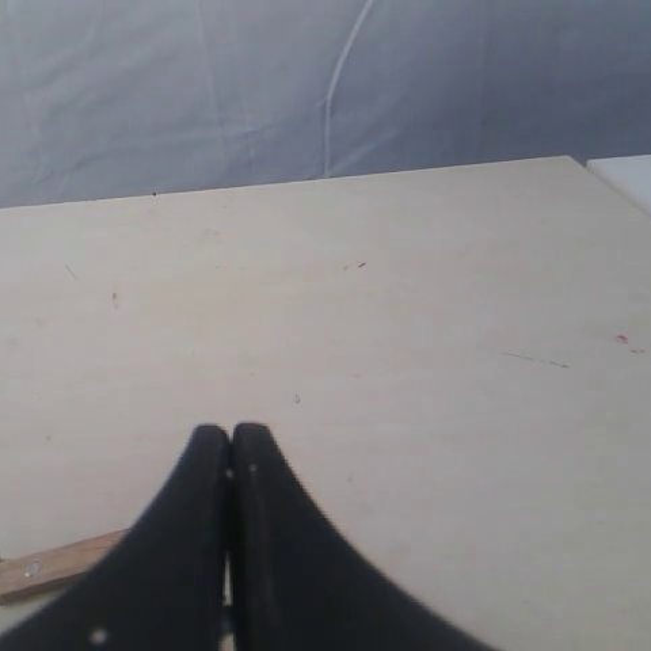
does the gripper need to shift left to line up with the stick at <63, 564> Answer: Yes.
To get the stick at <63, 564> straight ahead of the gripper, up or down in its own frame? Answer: You'd move down.
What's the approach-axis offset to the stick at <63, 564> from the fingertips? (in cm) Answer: It's 15.3 cm.
